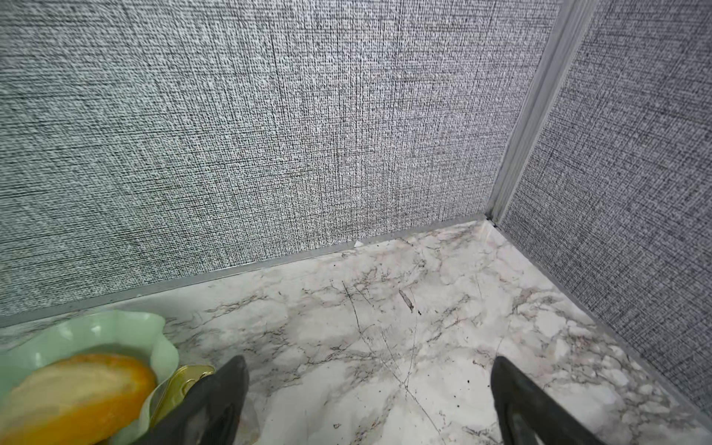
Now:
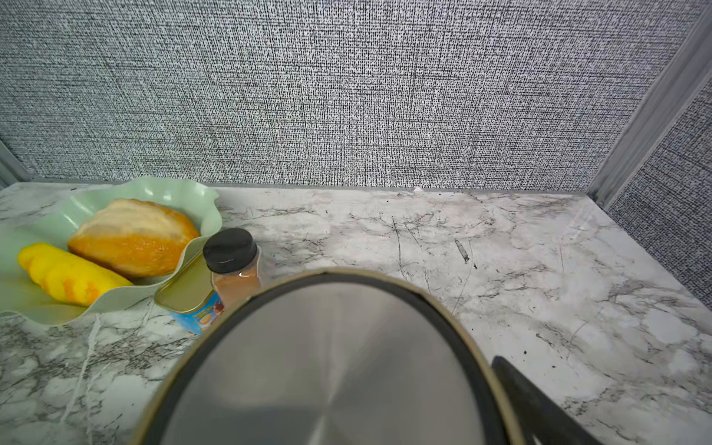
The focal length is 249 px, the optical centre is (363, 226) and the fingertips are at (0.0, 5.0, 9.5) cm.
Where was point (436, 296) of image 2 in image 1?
[395, 353]
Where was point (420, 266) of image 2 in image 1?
[377, 327]
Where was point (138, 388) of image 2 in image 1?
out of view
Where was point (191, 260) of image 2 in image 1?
[157, 406]
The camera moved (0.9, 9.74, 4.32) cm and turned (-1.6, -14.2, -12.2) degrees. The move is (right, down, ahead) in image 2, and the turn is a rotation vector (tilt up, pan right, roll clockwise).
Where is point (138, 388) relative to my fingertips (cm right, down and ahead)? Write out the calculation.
In image 1: out of view, so can't triangulate
Depth by eye ~ 22.9 cm
Right of the camera ~ -20.9 cm
Down from the camera ~ 14.0 cm
Offset = (right, down, depth) - fingertips = (-20.9, 14.0, 22.9) - (0.0, 5.0, 9.5) = (-20.9, 9.0, 13.4) cm
Between the fingers? no
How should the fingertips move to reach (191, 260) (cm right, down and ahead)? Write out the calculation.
In image 1: (157, 406)
Lens distortion: small, but non-square pixels can throw off triangulation
Depth by eye ~ 27.9 cm
Right of the camera ~ -19.4 cm
Down from the camera ~ 3.5 cm
Offset = (right, down, depth) - fingertips = (-19.4, 3.5, 27.9) - (0.0, 5.0, 9.5) = (-19.4, -1.5, 18.4) cm
Between the fingers? no
